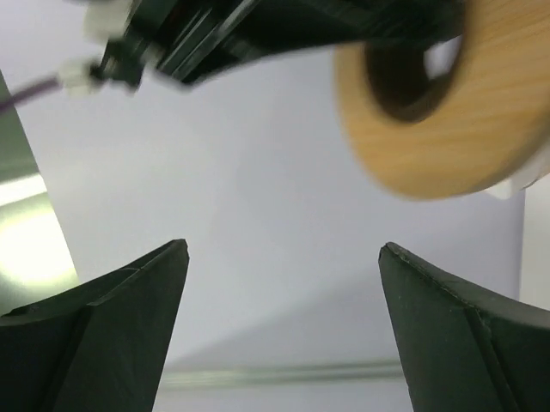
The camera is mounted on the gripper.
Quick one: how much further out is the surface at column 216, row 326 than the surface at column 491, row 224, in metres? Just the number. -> 0.143
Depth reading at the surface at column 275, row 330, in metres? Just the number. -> 0.748
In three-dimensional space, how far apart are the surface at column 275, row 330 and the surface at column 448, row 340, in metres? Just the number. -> 0.706
